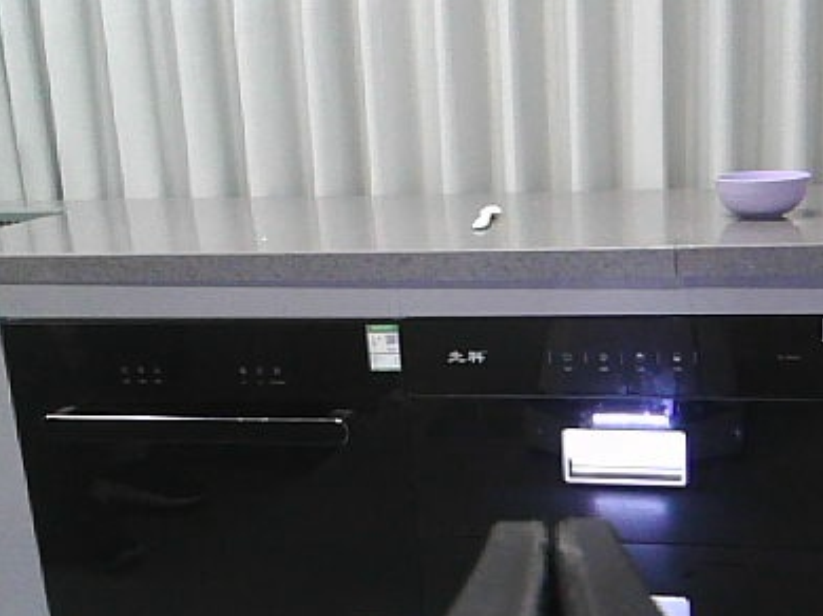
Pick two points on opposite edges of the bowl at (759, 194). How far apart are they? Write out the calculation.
Real span ≈ 11.7 cm
Edge pixels: (718, 194), (805, 194)
Span in the image = 805 − 718 = 87 px
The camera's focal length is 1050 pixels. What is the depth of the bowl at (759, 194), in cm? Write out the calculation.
Distance from the camera = focal length × real span ÷ span in the image = 1050 × 11.7 ÷ 87 = 141.2 cm
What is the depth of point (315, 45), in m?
1.963
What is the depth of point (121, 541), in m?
1.541
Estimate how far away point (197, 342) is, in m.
1.441
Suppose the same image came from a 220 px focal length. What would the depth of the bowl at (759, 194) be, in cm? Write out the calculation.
Distance from the camera = focal length × real span ÷ span in the image = 220 × 11.7 ÷ 87 = 29.6 cm
